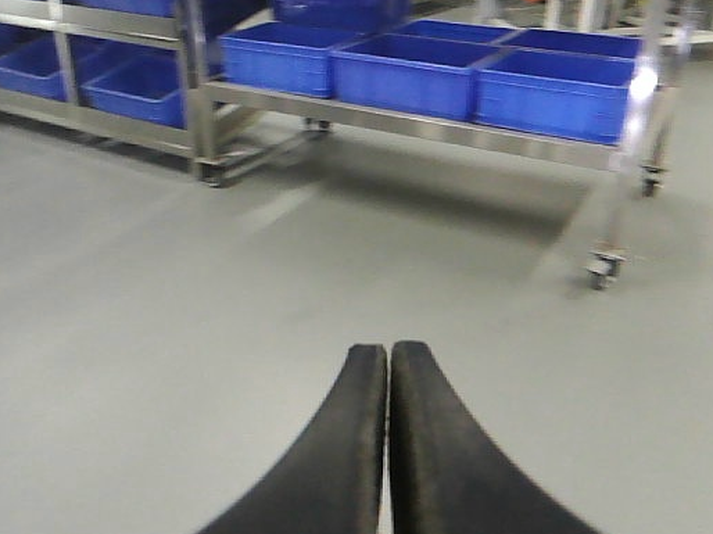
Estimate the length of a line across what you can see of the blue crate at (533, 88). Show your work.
Physical span ≈ 41.8 cm
Opposite edges: (478, 79), (626, 103)
Span in pixels = √((626 − 478)² + (103 − 79)²) = 150 px
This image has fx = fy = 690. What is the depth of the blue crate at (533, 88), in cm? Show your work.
Distance from the camera = focal length × physical span / span in pixels = 690 × 41.8 / 150 = 192.3 cm
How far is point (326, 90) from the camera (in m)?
2.278
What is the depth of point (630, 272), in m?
2.045
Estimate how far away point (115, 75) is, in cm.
244.1
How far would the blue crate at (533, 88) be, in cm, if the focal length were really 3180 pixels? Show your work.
Distance from the camera = focal length × physical span / span in pixels = 3180 × 41.8 / 150 = 886.2 cm
